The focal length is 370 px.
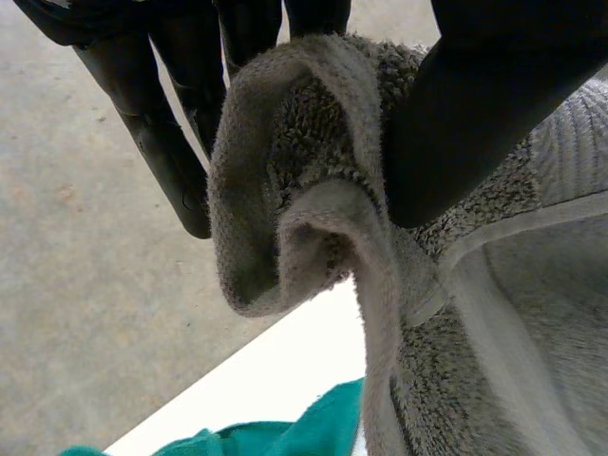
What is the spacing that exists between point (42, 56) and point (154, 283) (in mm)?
419

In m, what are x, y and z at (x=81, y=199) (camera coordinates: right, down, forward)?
(-0.380, -0.055, 0.630)

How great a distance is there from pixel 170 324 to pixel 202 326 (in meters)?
0.06

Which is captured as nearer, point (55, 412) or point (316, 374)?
point (316, 374)

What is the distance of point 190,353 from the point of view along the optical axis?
70.1 centimetres

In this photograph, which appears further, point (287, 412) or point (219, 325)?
point (219, 325)

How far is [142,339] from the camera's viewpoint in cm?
67.0

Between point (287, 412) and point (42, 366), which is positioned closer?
point (287, 412)

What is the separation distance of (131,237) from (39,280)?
0.513ft

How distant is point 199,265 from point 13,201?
1.027 ft

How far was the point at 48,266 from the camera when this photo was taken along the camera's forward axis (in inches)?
24.21

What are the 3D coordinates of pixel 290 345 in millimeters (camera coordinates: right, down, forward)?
(-25, 195, 637)

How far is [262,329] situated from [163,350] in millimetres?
188

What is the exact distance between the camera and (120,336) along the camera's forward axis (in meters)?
0.66

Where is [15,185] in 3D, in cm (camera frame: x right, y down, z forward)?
(-46.7, -7.3, 59.6)

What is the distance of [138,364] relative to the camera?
2.195 feet

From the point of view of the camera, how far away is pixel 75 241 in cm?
62.8

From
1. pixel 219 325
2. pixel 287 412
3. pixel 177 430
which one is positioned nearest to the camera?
pixel 287 412

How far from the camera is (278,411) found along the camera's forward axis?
485 millimetres

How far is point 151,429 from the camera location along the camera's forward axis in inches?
24.69

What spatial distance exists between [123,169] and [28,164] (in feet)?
0.46

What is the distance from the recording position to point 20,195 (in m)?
0.60

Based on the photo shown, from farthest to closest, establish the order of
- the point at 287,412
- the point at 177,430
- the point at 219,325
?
the point at 219,325 → the point at 177,430 → the point at 287,412
